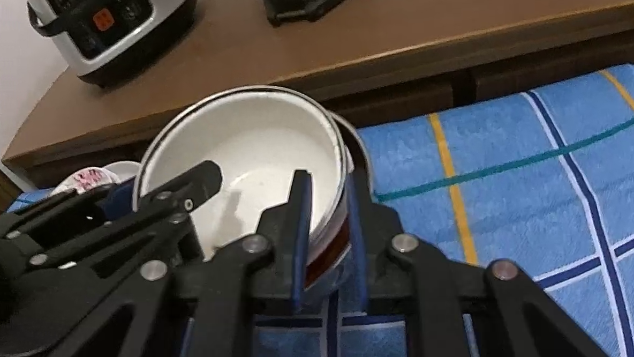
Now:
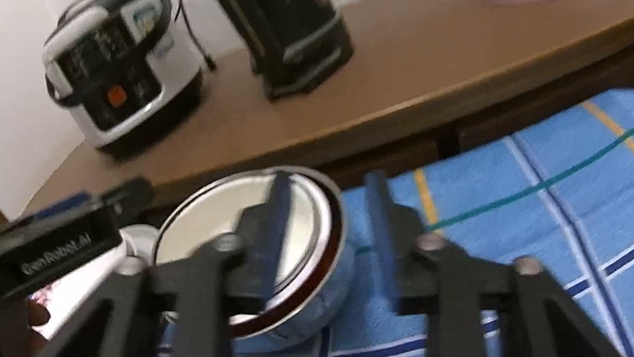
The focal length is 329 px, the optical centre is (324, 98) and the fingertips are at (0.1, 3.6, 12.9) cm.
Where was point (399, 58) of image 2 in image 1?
out of view
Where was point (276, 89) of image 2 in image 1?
[281, 14]
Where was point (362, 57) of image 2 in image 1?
out of view
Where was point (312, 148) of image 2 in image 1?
[320, 82]
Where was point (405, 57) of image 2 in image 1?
out of view
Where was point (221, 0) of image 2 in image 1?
out of view
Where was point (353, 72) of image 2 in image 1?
[365, 2]
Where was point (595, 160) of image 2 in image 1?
[614, 134]
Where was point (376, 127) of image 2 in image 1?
[389, 66]
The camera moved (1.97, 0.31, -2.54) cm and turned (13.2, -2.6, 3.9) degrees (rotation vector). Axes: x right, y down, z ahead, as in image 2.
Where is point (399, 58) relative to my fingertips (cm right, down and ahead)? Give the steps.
Match in image 1: out of view, so can't triangulate
Depth ~ 31.9 cm
Right of the camera ~ 7.4 cm
Down from the camera ~ -4.0 cm
From the fingertips = (right, down, depth) - fingertips = (7.4, -4.0, 31.9) - (0.1, 3.6, 12.9) = (7.3, -7.6, 19.0) cm
Between the fingers? no
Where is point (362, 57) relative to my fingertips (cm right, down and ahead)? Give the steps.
Match in image 1: out of view, so can't triangulate
Depth ~ 35.5 cm
Right of the camera = (x - centre x) * depth / focal length = (362 - 324) * 35.5 / 329 = 4.1 cm
Down from the camera = (y - centre y) * depth / focal length = (57 - 98) * 35.5 / 329 = -4.4 cm
From the fingertips = (right, down, depth) - fingertips = (4.1, -4.4, 35.5) - (0.1, 3.6, 12.9) = (4.0, -8.0, 22.6) cm
Between the fingers? no
